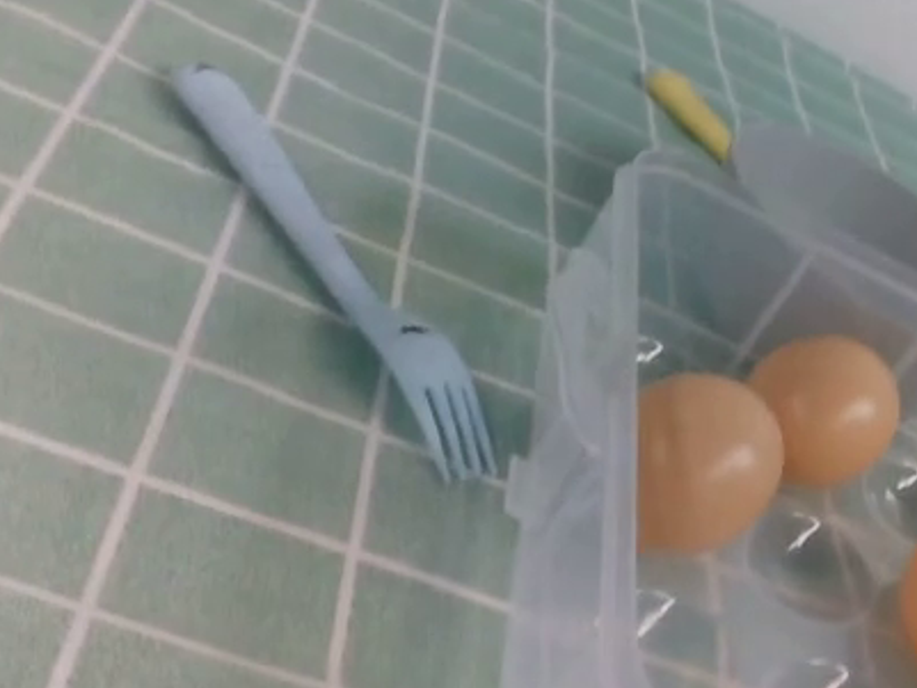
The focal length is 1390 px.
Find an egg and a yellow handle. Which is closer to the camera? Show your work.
Egg: pixel (831, 392), depth ≈ 39.4 cm
Yellow handle: pixel (673, 90), depth ≈ 61.5 cm
Comparison: 39.4 < 61.5
Answer: egg
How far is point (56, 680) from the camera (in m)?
0.247
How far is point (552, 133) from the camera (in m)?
0.530
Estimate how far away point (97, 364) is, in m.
0.313
